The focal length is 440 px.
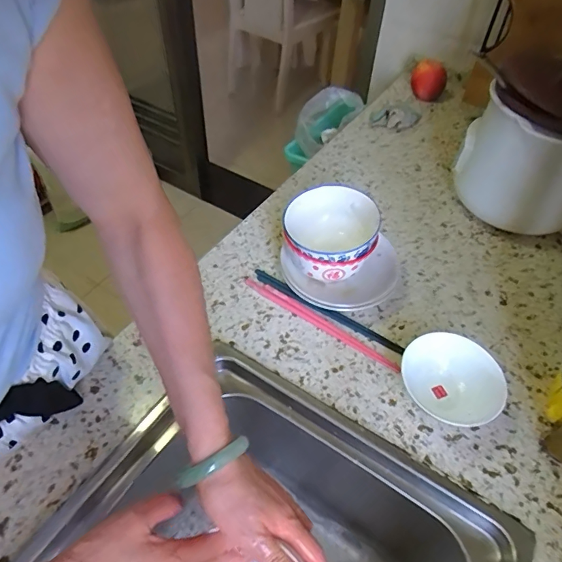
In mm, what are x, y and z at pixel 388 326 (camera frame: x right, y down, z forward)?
(145, 61, 592)

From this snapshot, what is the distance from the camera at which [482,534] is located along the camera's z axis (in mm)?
435

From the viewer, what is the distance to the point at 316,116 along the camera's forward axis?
3.282 ft

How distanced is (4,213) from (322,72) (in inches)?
103.52

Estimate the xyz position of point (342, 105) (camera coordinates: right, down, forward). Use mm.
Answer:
(143, -407, 1019)

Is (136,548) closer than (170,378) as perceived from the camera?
Yes

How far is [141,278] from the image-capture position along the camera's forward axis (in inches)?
14.68

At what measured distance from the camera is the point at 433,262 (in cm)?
66.7

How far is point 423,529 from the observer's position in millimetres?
553

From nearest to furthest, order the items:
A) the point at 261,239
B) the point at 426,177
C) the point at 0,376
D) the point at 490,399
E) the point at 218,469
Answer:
the point at 0,376 < the point at 218,469 < the point at 490,399 < the point at 261,239 < the point at 426,177

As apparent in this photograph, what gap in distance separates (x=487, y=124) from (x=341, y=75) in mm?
1857

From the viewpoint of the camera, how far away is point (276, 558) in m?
0.340

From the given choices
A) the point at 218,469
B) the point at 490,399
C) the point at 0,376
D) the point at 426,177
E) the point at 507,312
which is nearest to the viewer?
the point at 0,376

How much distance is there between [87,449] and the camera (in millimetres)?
471

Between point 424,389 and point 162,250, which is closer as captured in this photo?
point 162,250

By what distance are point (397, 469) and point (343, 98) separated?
2.705 ft

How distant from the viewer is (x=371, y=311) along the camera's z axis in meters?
0.603

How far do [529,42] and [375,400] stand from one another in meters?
0.683

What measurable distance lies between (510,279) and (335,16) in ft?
7.623

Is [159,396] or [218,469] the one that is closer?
[218,469]

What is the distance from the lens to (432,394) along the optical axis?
524mm

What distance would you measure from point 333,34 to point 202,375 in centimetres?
248.6

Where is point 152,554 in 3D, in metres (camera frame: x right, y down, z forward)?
(-0.095, 0.203, 0.326)
